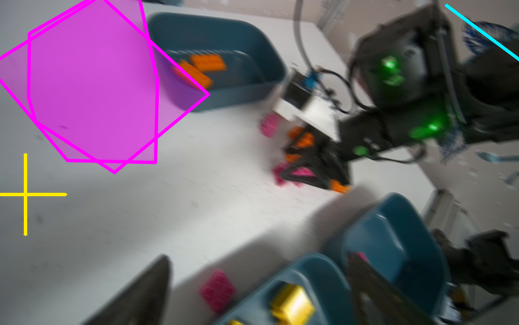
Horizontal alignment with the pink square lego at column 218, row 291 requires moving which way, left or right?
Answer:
Left, as far as I can tell.
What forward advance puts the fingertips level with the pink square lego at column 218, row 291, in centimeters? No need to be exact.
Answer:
Looks like 7 cm.
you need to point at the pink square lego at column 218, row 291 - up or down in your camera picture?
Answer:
I'd say down.
